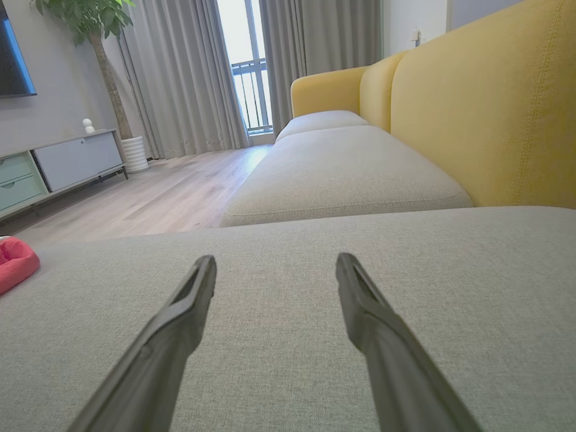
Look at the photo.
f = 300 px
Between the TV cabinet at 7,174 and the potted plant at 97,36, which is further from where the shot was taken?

the potted plant

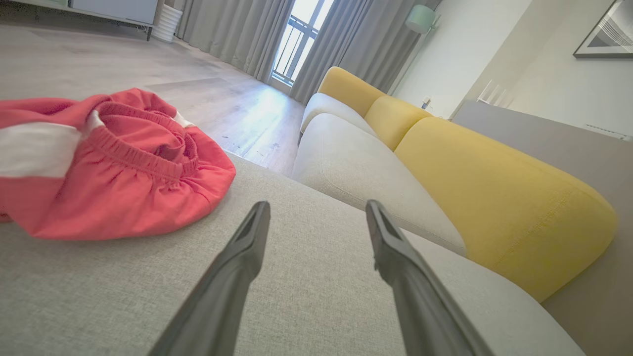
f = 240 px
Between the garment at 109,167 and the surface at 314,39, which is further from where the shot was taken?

the surface at 314,39

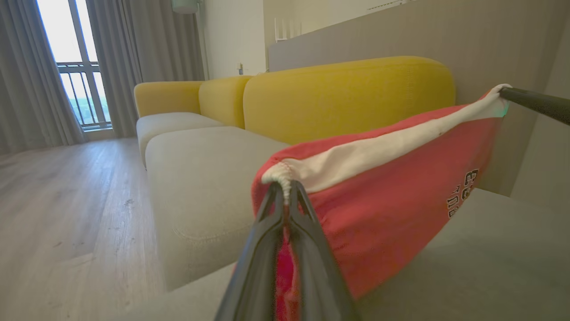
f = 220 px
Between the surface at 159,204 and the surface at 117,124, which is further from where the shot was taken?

the surface at 117,124

